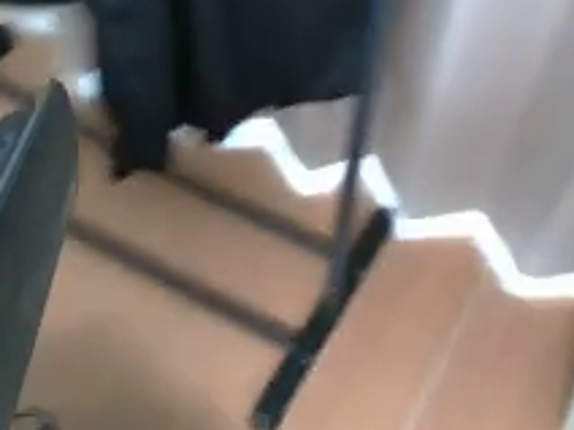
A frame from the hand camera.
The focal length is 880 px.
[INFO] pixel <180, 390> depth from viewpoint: 4.1 ft.
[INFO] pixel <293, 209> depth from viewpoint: 4.5 ft.
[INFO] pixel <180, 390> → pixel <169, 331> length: 0.3 ft.
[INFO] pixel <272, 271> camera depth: 4.4 ft.
